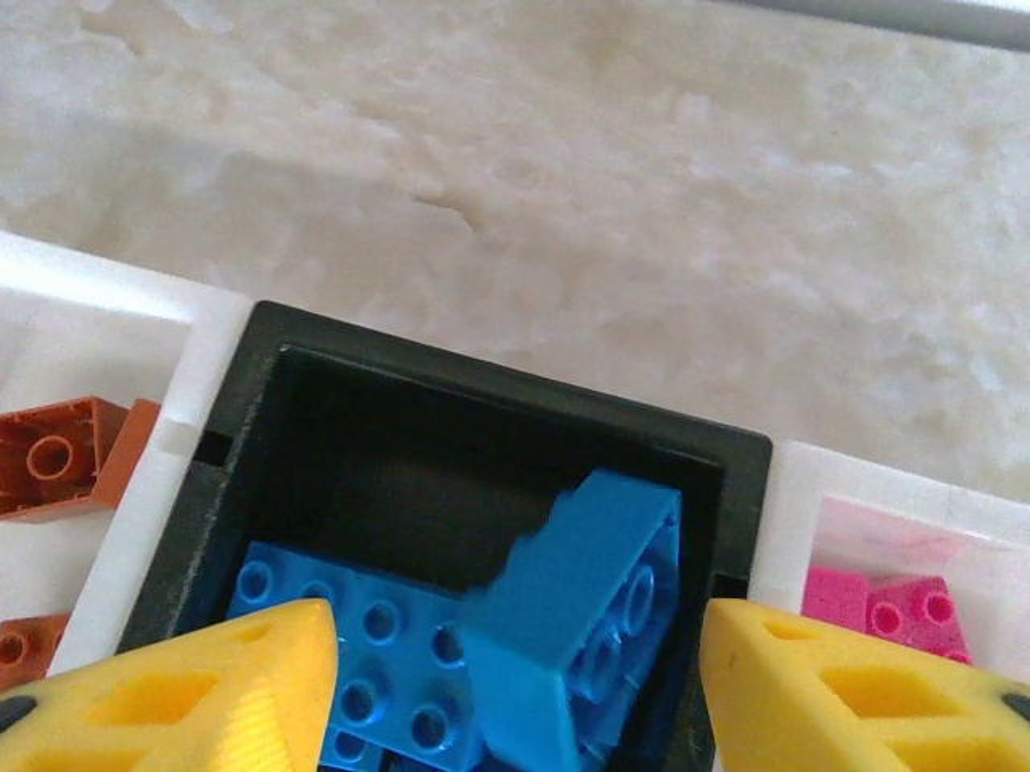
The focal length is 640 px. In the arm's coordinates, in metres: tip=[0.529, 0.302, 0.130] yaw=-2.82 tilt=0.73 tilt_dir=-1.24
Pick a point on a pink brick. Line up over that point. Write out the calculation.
Pink brick: at (834, 594)
Going straight down, the gripper lands at: (519, 625)
Offset right in the image ≈ 0.087 m
Offset up in the image ≈ 0.003 m
Image right, in the arm's axes = (cos(yaw), sin(yaw)) = (cos(-2.82), sin(-2.82)) = (-0.949, -0.316)
Image up, in the arm's axes = (-sin(yaw), cos(yaw)) = (0.316, -0.949)
Move = offset right · image right + offset up · image up = 0.087 · (-0.949, -0.316) + 0.003 · (0.316, -0.949) = (-0.082, -0.030) m
Goal = tip + move = (0.529, 0.302) + (-0.082, -0.030) = (0.447, 0.272) m
Distance to move = √((-0.082)² + (-0.030)²) = 0.087 m
Lined up before moving (within 0.02 m)? 0.087 ≥ 0.02, so no
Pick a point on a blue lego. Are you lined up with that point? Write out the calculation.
Blue lego: at (564, 636)
Going straight down, the gripper lands at: (519, 625)
Offset right in the image ≈ 0.007 m
Offset up in the image ≈ -0.001 m
Image right, in the arm's axes = (cos(yaw), sin(yaw)) = (cos(-2.82), sin(-2.82)) = (-0.949, -0.316)
Image up, in the arm's axes = (-sin(yaw), cos(yaw)) = (0.316, -0.949)
Move = offset right · image right + offset up · image up = 0.007 · (-0.949, -0.316) + (-0.001) · (0.316, -0.949) = (-0.007, -0.001) m
Goal = tip + move = (0.529, 0.302) + (-0.007, -0.001) = (0.522, 0.301) m
Distance to move = √((-0.007)² + (-0.001)²) = 0.007 m
Lined up (within 0.02 m)? 0.007 < 0.02, so yes
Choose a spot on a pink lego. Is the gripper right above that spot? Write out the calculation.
Pink lego: at (913, 615)
Going straight down, the gripper lands at: (519, 625)
Offset right in the image ≈ 0.115 m
Offset up in the image ≈ -0.003 m
Image right, in the arm's axes = (cos(yaw), sin(yaw)) = (cos(-2.82), sin(-2.82)) = (-0.949, -0.316)
Image up, in the arm's axes = (-sin(yaw), cos(yaw)) = (0.316, -0.949)
Move = offset right · image right + offset up · image up = 0.115 · (-0.949, -0.316) + (-0.003) · (0.316, -0.949) = (-0.110, -0.033) m
Goal = tip + move = (0.529, 0.302) + (-0.110, -0.033) = (0.419, 0.269) m
Distance to move = √((-0.110)² + (-0.033)²) = 0.115 m
Lined up (within 0.02 m)? 0.115 ≥ 0.02, so no
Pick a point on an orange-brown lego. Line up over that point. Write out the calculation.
Orange-brown lego: at (70, 454)
Going straight down, the gripper lands at: (519, 625)
Offset right in the image ≈ -0.135 m
Offset up in the image ≈ 0.043 m
Image right, in the arm's axes = (cos(yaw), sin(yaw)) = (cos(-2.82), sin(-2.82)) = (-0.949, -0.316)
Image up, in the arm's axes = (-sin(yaw), cos(yaw)) = (0.316, -0.949)
Move = offset right · image right + offset up · image up = -0.135 · (-0.949, -0.316) + 0.043 · (0.316, -0.949) = (0.142, 0.002) m
Goal = tip + move = (0.529, 0.302) + (0.142, 0.002) = (0.671, 0.304) m
Distance to move = √(0.142² + 0.002²) = 0.142 m
Lined up before moving (within 0.02 m)? 0.142 ≥ 0.02, so no
